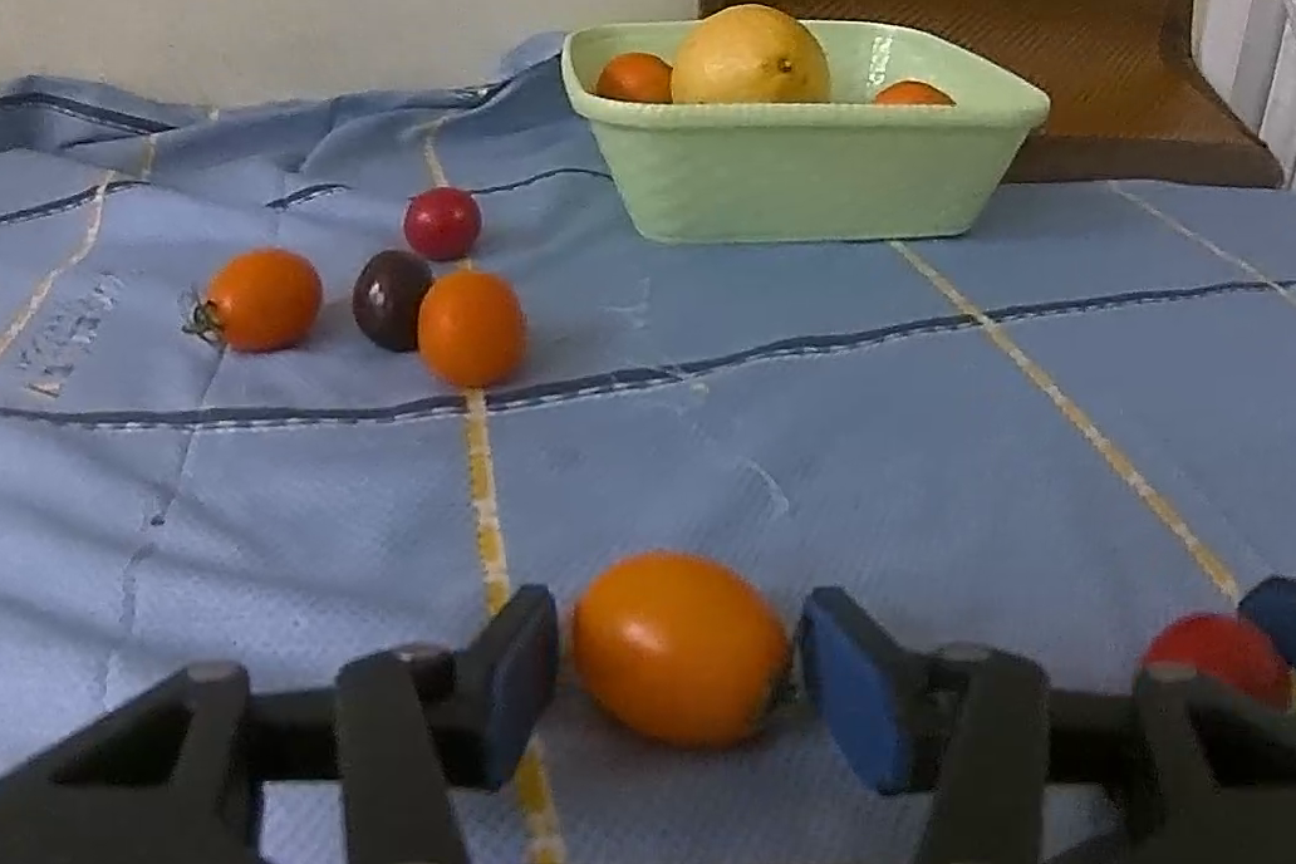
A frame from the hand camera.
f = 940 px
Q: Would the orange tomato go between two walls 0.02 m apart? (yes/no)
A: No
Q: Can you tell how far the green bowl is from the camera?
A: ~0.307 m
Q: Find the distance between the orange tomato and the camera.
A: ~0.137 m
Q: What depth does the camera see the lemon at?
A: ~0.347 m
